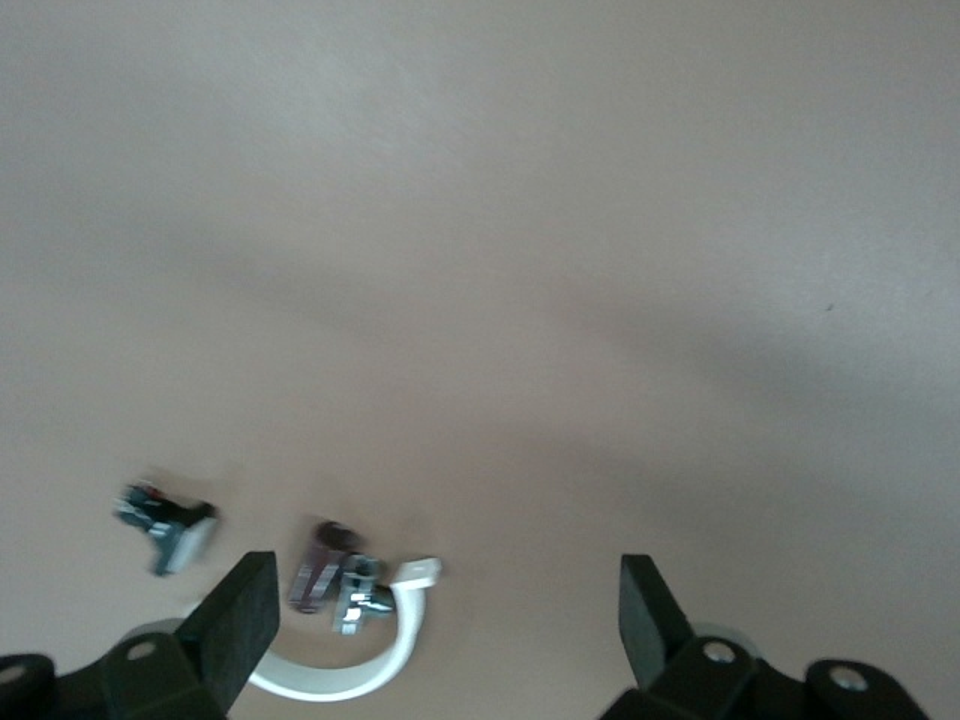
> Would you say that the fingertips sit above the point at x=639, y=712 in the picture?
Yes.
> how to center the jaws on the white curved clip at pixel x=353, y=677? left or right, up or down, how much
8.9 centimeters left and 19.5 centimeters down.
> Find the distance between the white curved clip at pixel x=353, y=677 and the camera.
43.5 centimeters from the camera.
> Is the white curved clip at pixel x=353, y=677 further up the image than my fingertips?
No.
